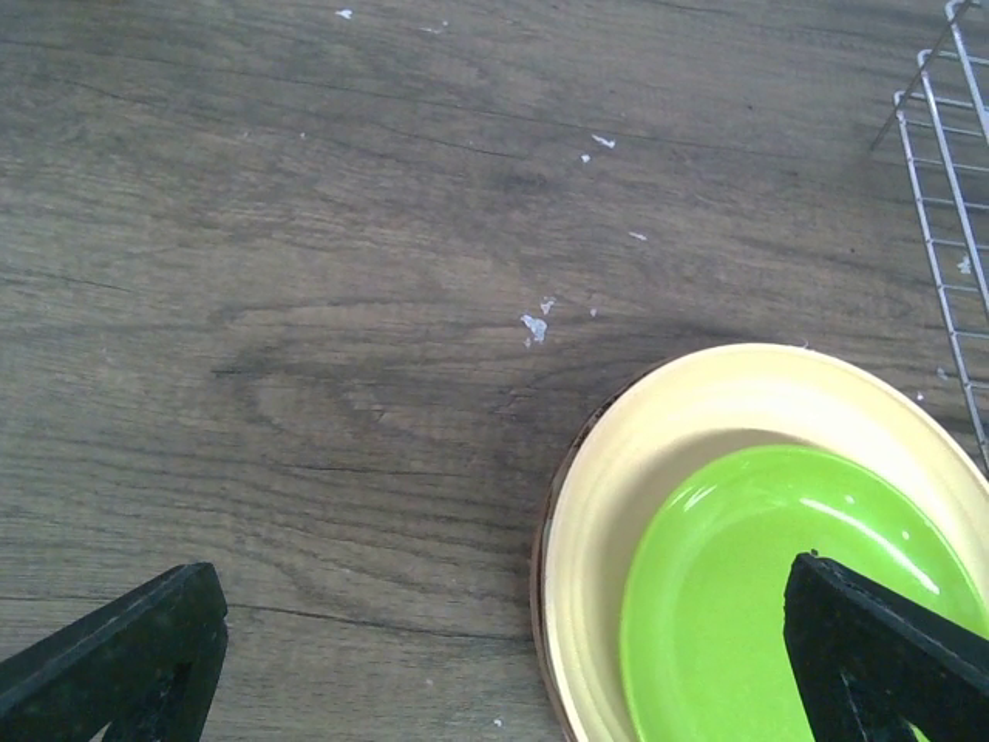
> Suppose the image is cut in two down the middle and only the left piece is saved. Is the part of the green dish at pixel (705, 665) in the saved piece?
no
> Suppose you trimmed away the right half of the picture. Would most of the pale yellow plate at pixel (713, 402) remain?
no
